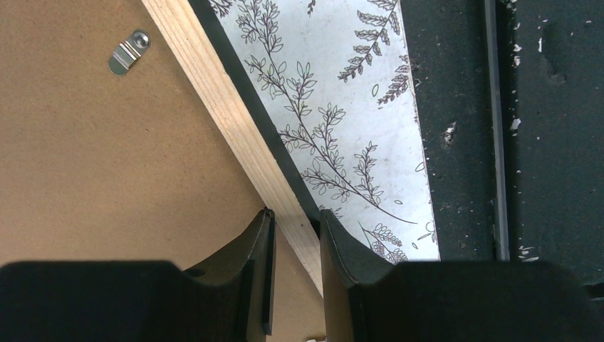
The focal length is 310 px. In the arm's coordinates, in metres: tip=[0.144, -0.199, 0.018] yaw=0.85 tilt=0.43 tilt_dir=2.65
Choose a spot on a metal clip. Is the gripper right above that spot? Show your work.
Metal clip: pixel (131, 49)
Spot straight below the gripper: (299, 212)
Gap right in the image ~ -0.068 m
Gap up in the image ~ 0.073 m
Image right, in the arm's axes = (cos(yaw), sin(yaw)) = (cos(0.85), sin(0.85)) = (0.660, 0.751)
Image up, in the arm's axes = (-sin(yaw), cos(yaw)) = (-0.751, 0.660)
Move = gap right * image right + gap up * image up = -0.068 * (0.660, 0.751) + 0.073 * (-0.751, 0.660) = (-0.100, -0.003) m
Goal = tip + move = (0.144, -0.199) + (-0.100, -0.003) = (0.044, -0.202) m
Distance to move = sqrt((-0.100)**2 + (-0.003)**2) = 0.100 m
Lined up (within 0.02 m)? 0.100 >= 0.02, so no
